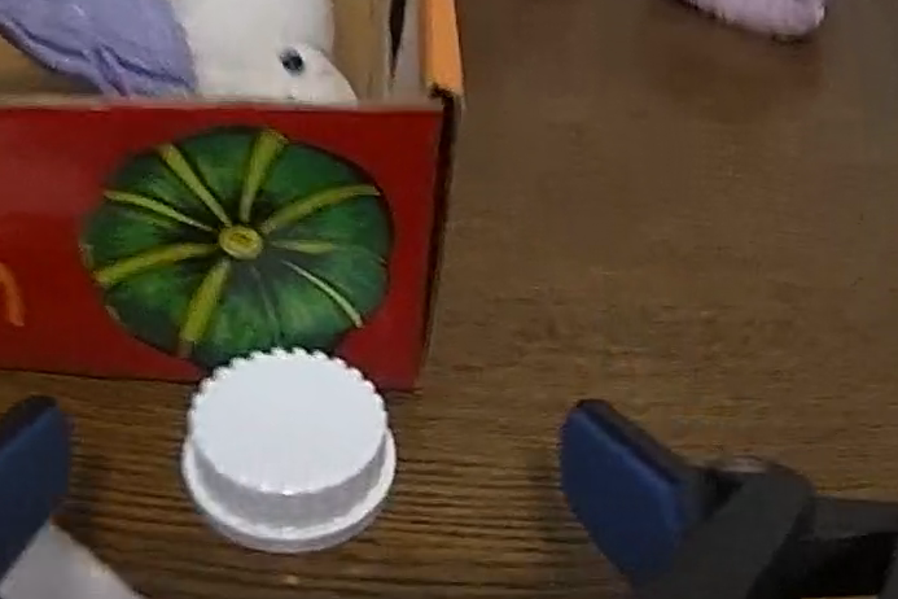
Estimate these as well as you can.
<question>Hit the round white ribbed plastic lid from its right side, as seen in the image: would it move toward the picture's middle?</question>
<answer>no</answer>
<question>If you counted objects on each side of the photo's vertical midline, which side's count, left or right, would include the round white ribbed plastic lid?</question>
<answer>left</answer>
